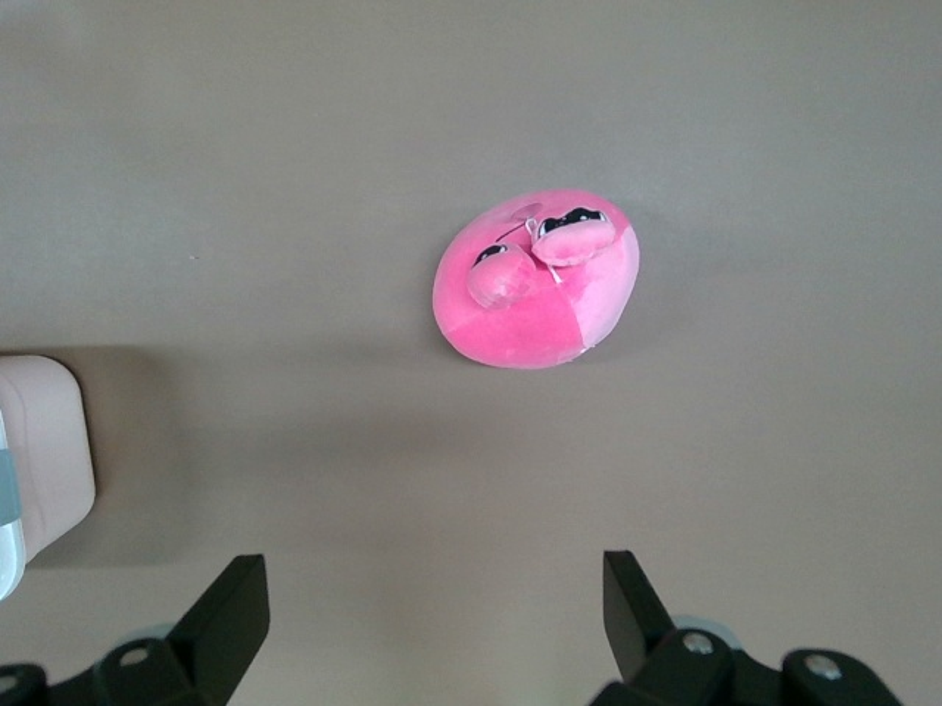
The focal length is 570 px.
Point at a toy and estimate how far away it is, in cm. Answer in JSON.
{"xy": [537, 284], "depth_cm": 42.3}
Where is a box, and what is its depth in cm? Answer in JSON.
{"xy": [36, 450], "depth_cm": 53.3}
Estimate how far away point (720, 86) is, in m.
0.537
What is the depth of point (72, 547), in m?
0.655
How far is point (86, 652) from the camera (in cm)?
67.6
